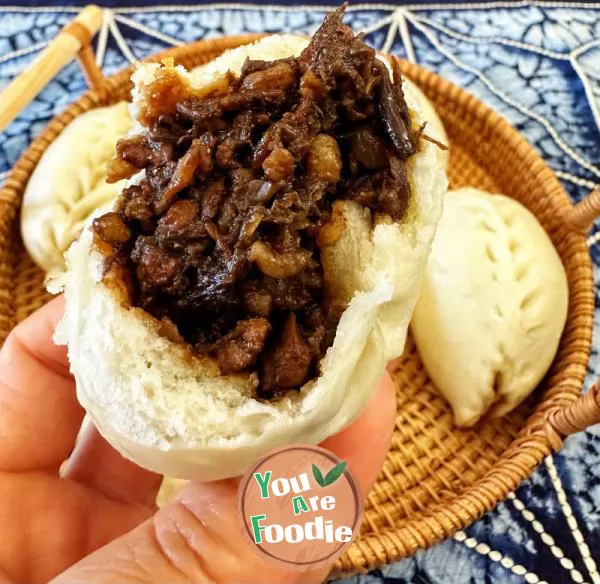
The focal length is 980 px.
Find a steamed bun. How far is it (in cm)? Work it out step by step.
Position in the image: (489, 304)
Edges: (475, 422), (495, 196)
Apparent size = sqrt((495 - 475)^2 + (422 - 196)^2) = 227 px
True size ≈ 7.1 cm
Distance from the camera = focal length * true size / apparent size = 980 * 7.1 / 227 = 30.7 cm
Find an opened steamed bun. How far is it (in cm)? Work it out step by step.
Position in the image: (227, 408)
Edges: (98, 426), (440, 213)
Apparent size = sqrt((440 - 98)^2 + (426 - 213)^2) = 403 px
True size ≈ 8.7 cm
Distance from the camera = focal length * true size / apparent size = 980 * 8.7 / 403 = 21.2 cm
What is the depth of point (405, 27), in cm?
42.5
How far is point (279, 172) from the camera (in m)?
0.208
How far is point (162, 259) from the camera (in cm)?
21.2
